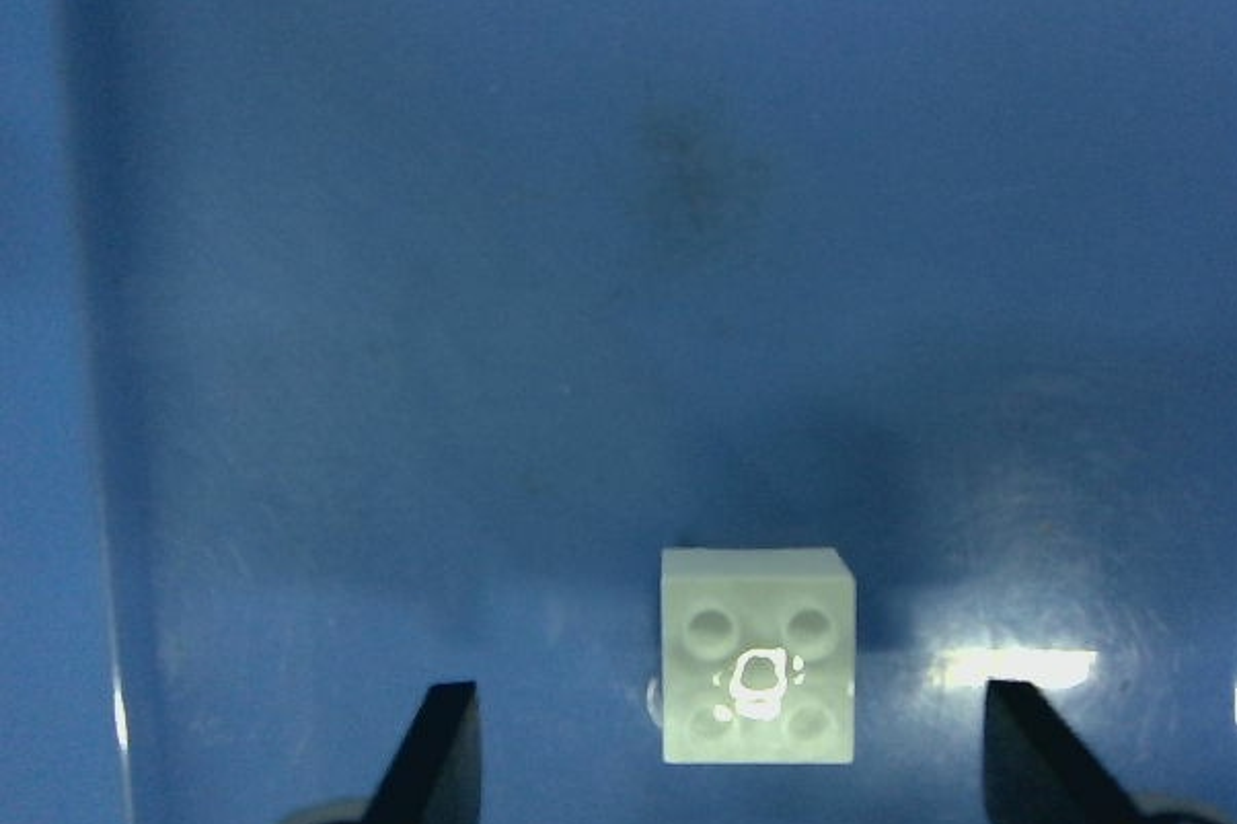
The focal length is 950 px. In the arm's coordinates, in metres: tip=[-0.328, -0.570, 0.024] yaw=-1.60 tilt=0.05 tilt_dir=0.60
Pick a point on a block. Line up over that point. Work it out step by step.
Block: pixel (755, 617)
Where the gripper would land: (734, 688)
Error right in the image ~ 0.004 m
Error up in the image ~ 0.013 m
Image right, in the arm's axes = (cos(yaw), sin(yaw)) = (cos(-1.60), sin(-1.60)) = (-0.029, -1.000)
Image up, in the arm's axes = (-sin(yaw), cos(yaw)) = (1.000, -0.029)
Move = error right * image right + error up * image up = 0.004 * (-0.029, -1.000) + 0.013 * (1.000, -0.029) = (0.013, -0.004) m
Goal = tip + move = (-0.328, -0.570) + (0.013, -0.004) = (-0.315, -0.574) m
Length of the move = sqrt(0.013**2 + (-0.004)**2) = 0.014 m
Already lined up (within 0.02 m)? 0.014 < 0.02, so yes
